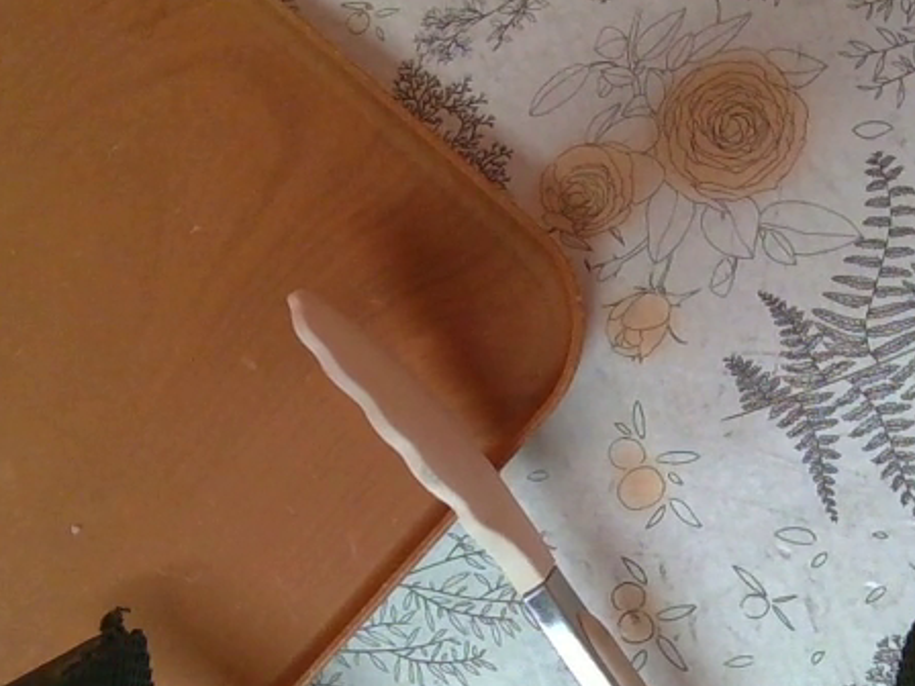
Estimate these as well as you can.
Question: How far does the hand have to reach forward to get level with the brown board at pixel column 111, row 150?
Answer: Close to 7.6 inches.

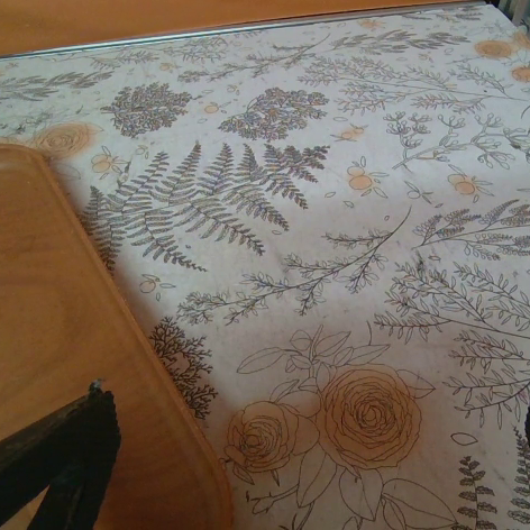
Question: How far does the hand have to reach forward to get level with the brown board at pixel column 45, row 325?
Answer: Close to 3.3 inches.

